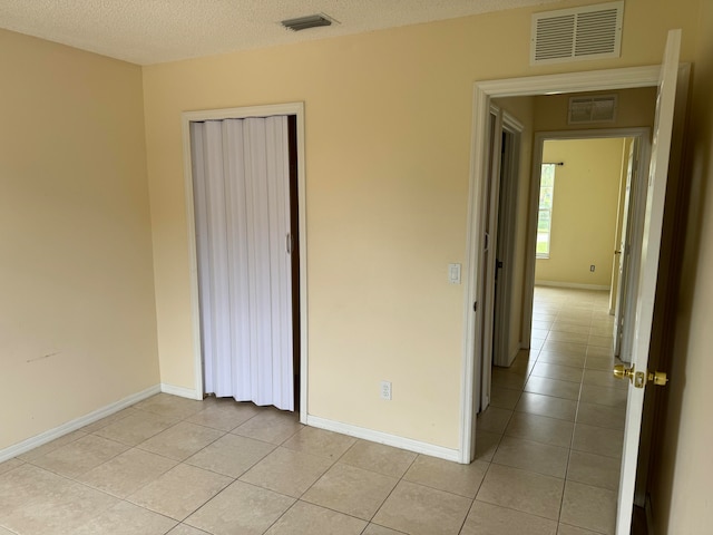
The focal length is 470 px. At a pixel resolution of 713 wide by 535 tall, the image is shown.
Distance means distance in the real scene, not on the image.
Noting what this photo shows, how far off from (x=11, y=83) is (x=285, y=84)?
1550mm

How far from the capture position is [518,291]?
4633mm

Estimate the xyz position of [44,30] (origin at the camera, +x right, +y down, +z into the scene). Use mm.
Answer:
(-1779, -1347, 2688)

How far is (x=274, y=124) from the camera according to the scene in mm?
3096

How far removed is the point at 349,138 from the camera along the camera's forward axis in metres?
2.85

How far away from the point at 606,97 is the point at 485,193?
2532 mm

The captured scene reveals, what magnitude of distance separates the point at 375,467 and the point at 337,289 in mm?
1088

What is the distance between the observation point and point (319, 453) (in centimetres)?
290

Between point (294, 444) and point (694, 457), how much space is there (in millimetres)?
2179

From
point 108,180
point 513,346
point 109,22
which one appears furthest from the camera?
point 513,346

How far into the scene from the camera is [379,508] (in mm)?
2385

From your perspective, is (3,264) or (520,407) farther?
(520,407)

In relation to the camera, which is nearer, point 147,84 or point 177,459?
point 177,459

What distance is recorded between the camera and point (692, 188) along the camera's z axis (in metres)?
1.93

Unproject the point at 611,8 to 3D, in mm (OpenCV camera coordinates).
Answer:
(1166, -1186, 2162)

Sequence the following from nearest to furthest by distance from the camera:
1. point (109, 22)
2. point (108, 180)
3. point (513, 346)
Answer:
point (109, 22), point (108, 180), point (513, 346)

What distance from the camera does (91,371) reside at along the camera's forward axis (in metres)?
3.27

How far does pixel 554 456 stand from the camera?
9.46ft

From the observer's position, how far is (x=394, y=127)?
8.89ft

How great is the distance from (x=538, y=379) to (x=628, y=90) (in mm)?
2673

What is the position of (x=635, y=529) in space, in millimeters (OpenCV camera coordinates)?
(1328, 1248, 2246)

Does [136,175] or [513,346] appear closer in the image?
[136,175]

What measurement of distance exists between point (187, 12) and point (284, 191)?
1.15m
